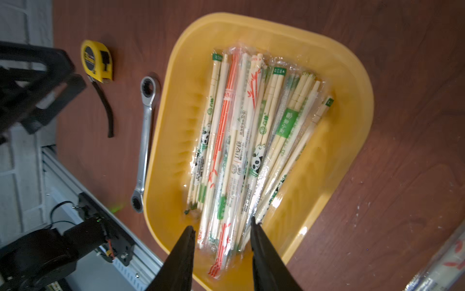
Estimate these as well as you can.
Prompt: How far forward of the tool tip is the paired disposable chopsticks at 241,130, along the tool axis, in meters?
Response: 0.102

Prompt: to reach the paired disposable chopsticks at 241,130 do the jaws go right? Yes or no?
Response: Yes

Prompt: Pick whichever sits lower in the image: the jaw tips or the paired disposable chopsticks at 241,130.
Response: The jaw tips

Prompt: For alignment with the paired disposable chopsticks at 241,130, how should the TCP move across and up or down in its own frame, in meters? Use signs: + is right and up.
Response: (0.015, 0.021)

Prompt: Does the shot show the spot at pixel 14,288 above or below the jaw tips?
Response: Below

